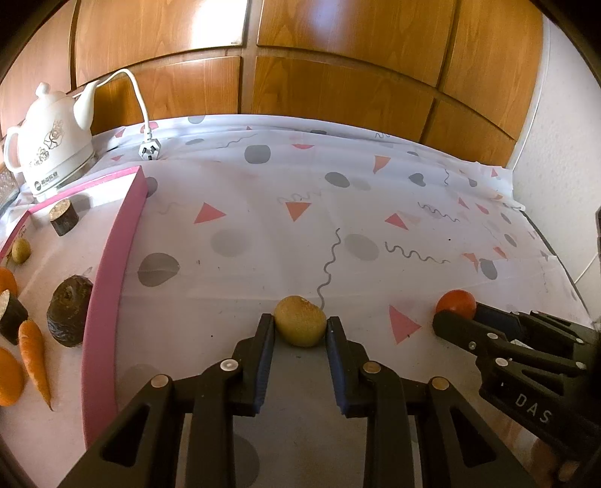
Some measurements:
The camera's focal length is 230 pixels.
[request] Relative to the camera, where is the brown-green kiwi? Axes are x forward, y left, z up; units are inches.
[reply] [4.3, 0.0, -1.2]
